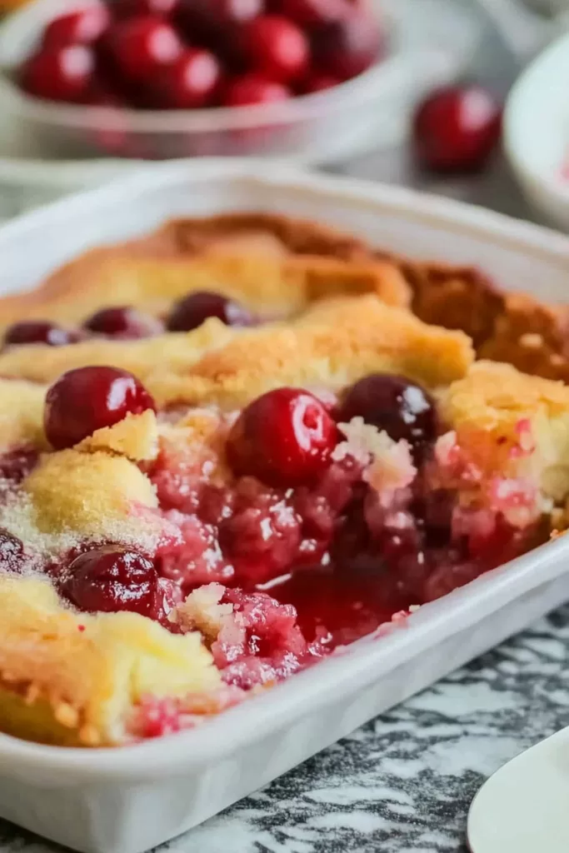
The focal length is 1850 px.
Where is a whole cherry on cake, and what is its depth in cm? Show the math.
Pixel: (91, 402)
Endpoints: (43, 421), (142, 384)
Size in the image = √((142 − 43)² + (421 − 384)²) = 106 px
True size ≈ 1.8 cm
Depth = focal length × true size / size in the image = 1850 × 1.8 / 106 = 31.4 cm
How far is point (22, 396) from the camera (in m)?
0.33
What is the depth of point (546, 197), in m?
0.39
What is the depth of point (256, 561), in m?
0.32
